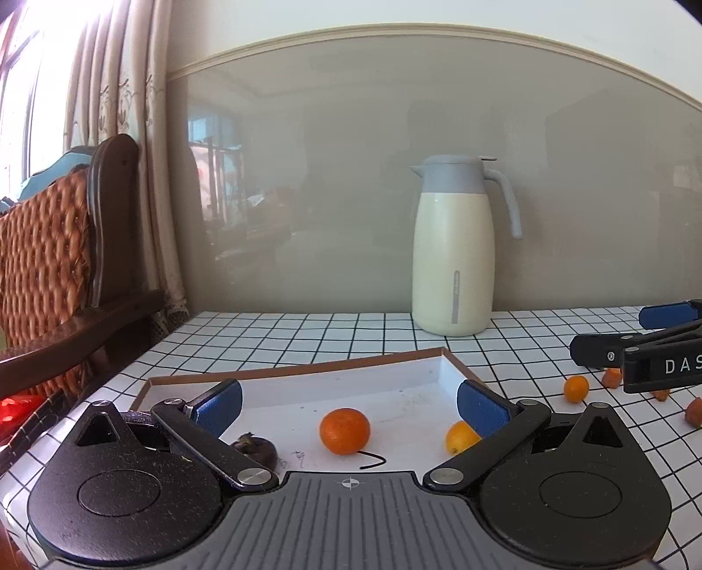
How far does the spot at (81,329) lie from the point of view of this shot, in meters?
Somewhere near 0.379 meters.
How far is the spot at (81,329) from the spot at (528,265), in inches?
Just about 31.1 inches.
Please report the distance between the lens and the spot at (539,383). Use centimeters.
Depth: 34.4 centimeters.
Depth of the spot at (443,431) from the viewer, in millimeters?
Maybe 286 millimeters.
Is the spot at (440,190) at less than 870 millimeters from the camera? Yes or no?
Yes.
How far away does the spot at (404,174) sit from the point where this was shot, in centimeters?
It's roughly 55.5 centimeters from the lens.
